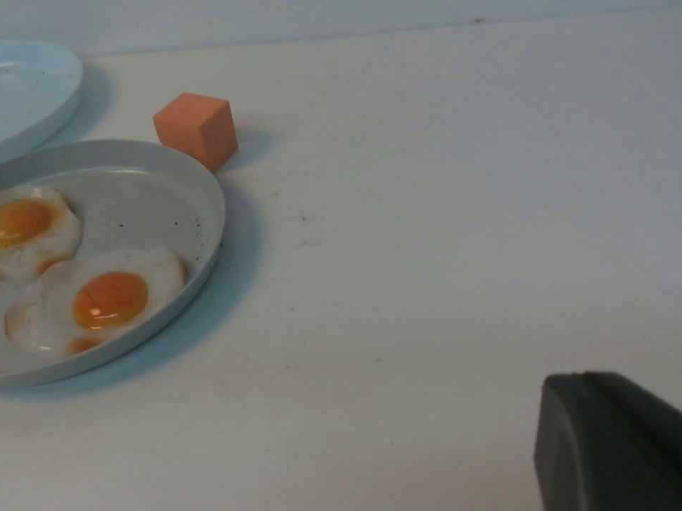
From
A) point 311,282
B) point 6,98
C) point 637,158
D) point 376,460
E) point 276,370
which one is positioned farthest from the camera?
point 6,98

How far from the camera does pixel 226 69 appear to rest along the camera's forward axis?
536 millimetres

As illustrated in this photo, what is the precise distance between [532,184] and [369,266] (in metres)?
0.116

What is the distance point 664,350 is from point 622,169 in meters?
0.138

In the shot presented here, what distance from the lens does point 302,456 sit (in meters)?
0.262

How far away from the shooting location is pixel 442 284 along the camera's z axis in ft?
1.079

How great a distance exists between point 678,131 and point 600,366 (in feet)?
0.666

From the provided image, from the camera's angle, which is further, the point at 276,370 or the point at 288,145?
the point at 288,145

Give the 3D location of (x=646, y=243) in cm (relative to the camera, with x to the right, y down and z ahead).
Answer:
(15.8, -0.6, 33.8)

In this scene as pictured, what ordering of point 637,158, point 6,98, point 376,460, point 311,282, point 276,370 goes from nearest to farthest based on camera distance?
point 376,460
point 276,370
point 311,282
point 637,158
point 6,98

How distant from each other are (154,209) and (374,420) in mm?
199

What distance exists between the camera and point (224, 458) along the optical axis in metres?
0.264

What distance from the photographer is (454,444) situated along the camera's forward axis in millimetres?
260

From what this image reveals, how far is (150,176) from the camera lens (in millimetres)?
412

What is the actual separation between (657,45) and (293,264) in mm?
345

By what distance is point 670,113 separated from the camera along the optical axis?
0.426 m

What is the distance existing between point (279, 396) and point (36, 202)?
20.5cm

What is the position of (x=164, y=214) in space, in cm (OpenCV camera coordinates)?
(-10.6, -2.4, 38.5)

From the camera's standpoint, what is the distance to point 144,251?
0.353 m

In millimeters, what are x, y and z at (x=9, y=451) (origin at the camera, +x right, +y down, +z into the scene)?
(-143, 85, 275)

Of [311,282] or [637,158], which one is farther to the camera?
[637,158]

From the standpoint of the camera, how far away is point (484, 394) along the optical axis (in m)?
0.277

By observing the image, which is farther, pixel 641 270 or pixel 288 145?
pixel 288 145
